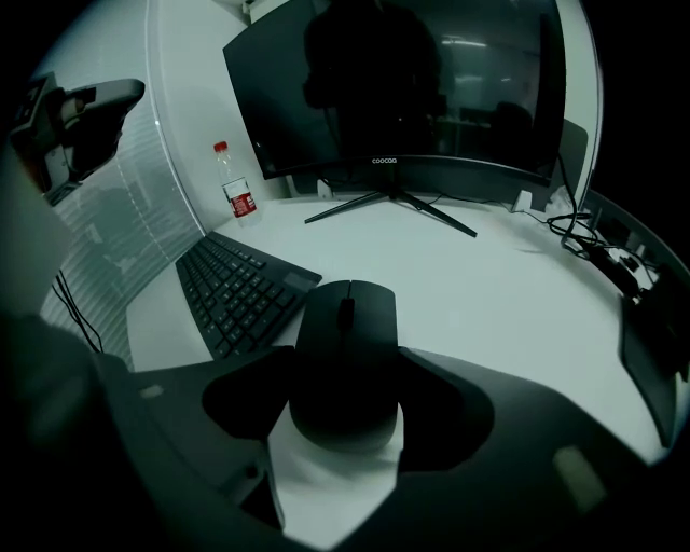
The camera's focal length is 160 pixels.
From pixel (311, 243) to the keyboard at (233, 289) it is 14 cm.
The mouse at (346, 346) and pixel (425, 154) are 30 cm apart.
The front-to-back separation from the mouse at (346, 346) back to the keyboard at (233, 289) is 10 cm.
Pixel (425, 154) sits 22 cm from the camera.
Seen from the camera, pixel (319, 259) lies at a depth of 23 cm.
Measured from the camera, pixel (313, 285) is 17 cm away.
